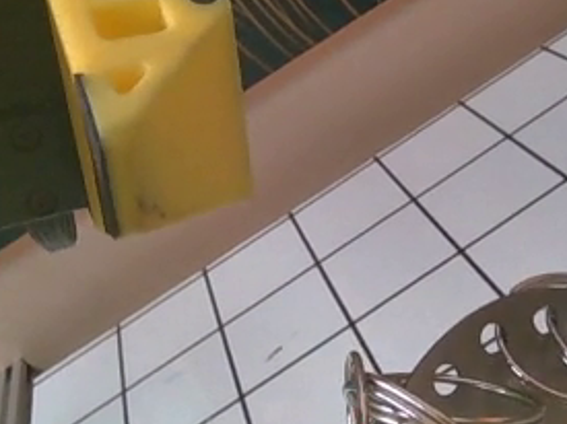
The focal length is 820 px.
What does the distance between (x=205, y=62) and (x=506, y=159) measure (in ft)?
1.96

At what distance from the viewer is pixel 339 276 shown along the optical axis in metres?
0.68

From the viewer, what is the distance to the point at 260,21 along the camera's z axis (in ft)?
2.56

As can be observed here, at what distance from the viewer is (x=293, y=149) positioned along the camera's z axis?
2.721 ft

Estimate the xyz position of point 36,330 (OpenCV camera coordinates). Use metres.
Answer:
(-0.252, 0.121, 0.859)

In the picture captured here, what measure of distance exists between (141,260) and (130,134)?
2.495ft

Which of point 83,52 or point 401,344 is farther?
point 401,344

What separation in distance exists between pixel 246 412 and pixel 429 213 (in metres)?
0.22

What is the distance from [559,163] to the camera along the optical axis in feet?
2.08

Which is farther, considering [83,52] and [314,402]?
[314,402]

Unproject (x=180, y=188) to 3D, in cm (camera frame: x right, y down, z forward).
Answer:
(-1.4, -0.3, 11.3)

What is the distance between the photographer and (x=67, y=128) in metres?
0.17

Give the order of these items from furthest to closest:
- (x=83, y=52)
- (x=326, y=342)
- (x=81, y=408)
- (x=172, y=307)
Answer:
(x=172, y=307) → (x=81, y=408) → (x=326, y=342) → (x=83, y=52)

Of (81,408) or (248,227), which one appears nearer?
(81,408)

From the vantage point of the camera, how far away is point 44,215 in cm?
17.7

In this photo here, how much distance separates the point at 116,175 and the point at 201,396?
1.878ft

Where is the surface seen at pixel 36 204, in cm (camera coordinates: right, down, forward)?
(-5.2, -0.2, 17.6)

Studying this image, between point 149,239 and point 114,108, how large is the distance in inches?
29.46

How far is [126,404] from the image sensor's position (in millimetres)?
701

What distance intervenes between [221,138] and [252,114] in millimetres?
701

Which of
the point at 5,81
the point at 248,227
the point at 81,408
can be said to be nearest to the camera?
the point at 5,81

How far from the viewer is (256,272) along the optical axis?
75.2 centimetres

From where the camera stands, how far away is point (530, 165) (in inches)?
25.68
